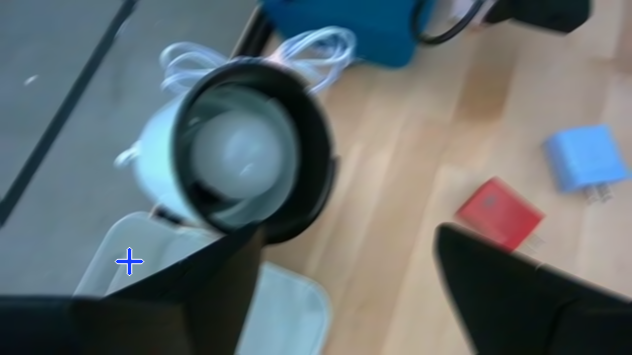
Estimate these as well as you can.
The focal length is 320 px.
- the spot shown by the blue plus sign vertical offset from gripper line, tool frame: Down by 11 cm.
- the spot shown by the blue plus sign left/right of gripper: Left.
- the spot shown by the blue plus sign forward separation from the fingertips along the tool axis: 15 cm.
